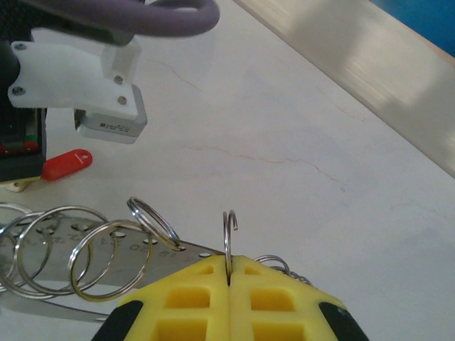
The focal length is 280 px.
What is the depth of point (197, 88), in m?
0.387
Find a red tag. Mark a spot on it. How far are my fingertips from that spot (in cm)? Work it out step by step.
Where the fingertips would meet: pixel (230, 270), depth ≈ 9.4 cm
Red tag: pixel (67, 163), depth ≈ 24.9 cm
Ahead = object depth − fingertip depth = 24.9 − 9.4 = 15.5 cm
Right of the fingertips ≈ -14.4 cm
Down from the fingertips ≈ -4.0 cm
Total distance = √(ahead² + right² + down²) = √(15.5² + (-14.4)² + (-4.0)²) = 21.5 cm
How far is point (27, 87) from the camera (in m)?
0.143
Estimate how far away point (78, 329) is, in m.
0.190
